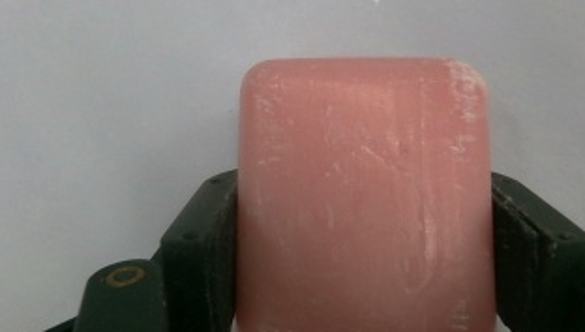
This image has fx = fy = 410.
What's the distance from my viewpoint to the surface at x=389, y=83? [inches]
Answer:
2.8 in from the camera.
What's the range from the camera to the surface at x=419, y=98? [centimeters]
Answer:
Roughly 7.1 cm.
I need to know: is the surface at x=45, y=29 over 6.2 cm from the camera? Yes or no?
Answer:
Yes.
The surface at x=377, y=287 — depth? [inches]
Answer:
2.7 in.
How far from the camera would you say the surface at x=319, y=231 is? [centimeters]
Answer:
Estimated at 7.1 cm.
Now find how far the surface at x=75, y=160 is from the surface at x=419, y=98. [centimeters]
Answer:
That's roughly 9.2 cm.
